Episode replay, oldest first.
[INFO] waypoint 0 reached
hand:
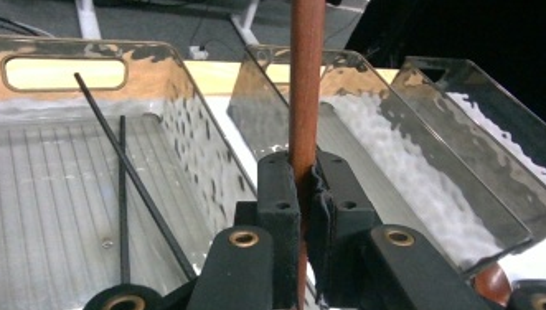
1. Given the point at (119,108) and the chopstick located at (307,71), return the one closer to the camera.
the chopstick located at (307,71)
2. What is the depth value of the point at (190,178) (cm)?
about 29.5 centimetres
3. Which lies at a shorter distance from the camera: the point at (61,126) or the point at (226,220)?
the point at (226,220)
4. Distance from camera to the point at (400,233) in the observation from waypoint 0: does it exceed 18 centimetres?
no
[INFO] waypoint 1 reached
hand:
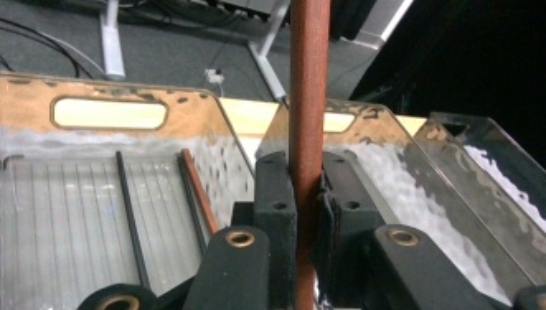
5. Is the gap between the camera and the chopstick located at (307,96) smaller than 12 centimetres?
yes
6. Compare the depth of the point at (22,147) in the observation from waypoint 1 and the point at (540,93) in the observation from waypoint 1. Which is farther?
the point at (540,93) in the observation from waypoint 1
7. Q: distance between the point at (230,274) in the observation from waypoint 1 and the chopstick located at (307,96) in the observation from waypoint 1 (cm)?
about 4.5 centimetres
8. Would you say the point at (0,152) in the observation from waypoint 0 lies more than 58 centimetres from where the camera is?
no
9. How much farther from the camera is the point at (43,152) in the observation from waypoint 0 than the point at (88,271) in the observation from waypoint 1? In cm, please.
3.8 centimetres
